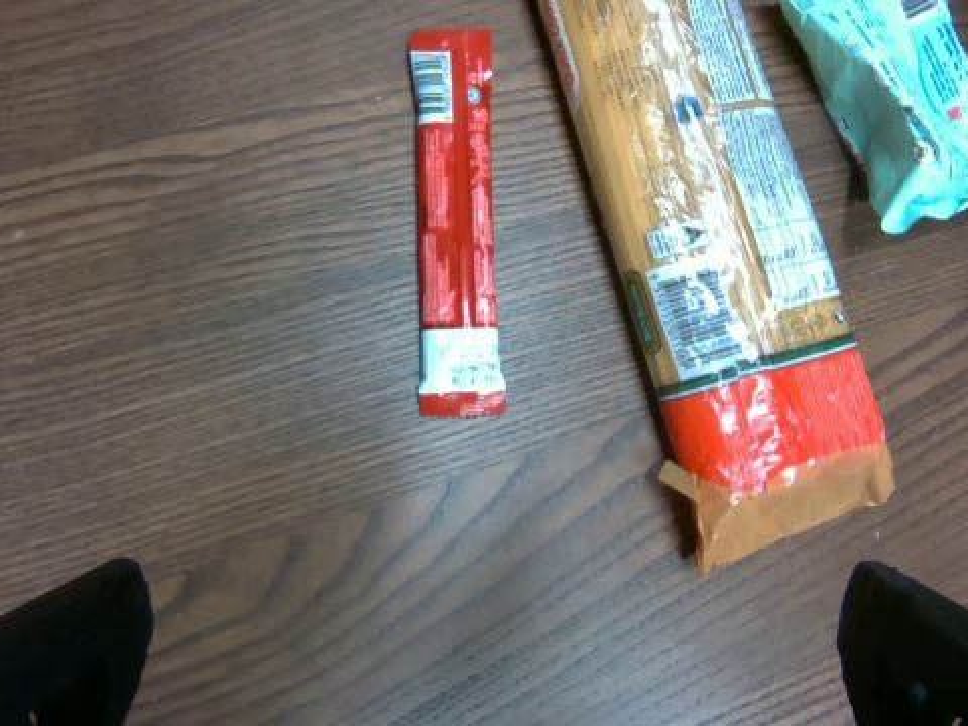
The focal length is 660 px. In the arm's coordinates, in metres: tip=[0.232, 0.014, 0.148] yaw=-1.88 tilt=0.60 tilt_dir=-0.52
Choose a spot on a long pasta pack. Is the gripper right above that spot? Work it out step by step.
Long pasta pack: pixel (773, 420)
Going straight down, the gripper lands at: (422, 504)
Offset right in the image ≈ 0.129 m
Offset up in the image ≈ 0.033 m
Image right, in the arm's axes = (cos(yaw), sin(yaw)) = (cos(-1.88), sin(-1.88)) = (-0.304, -0.953)
Image up, in the arm's axes = (-sin(yaw), cos(yaw)) = (0.953, -0.304)
Move = offset right × image right + offset up × image up = 0.129 × (-0.304, -0.953) + 0.033 × (0.953, -0.304) = (-0.008, -0.133) m
Goal = tip + move = (0.232, 0.014) + (-0.008, -0.133) = (0.224, -0.119) m
Distance to move = √((-0.008)² + (-0.133)²) = 0.133 m
Lined up (within 0.02 m)? 0.133 ≥ 0.02, so no
